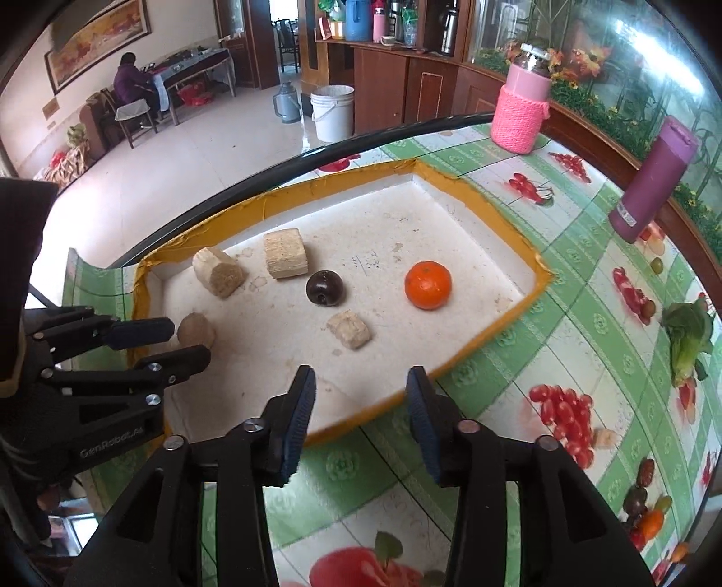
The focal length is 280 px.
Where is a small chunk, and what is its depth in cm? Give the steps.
Location: (349, 330)
Edge pixels: (335, 314), (364, 345)
Size in the image = sqrt((364 - 335)**2 + (345 - 314)**2) = 42 px
Actual size ~ 2.8 cm
Distance = focal length * actual size / size in the image = 280 * 2.8 / 42 = 18.7 cm
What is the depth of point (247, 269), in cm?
22.3
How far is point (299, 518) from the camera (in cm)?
13.1
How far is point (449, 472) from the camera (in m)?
0.064
